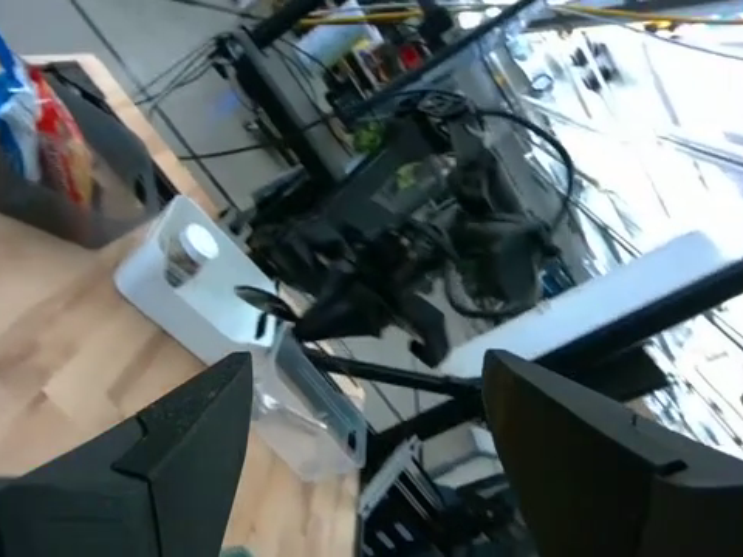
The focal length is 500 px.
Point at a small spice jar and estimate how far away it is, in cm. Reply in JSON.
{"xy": [191, 249], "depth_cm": 53.7}
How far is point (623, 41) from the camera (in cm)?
412.9
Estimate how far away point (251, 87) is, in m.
1.089
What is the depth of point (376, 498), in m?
0.773
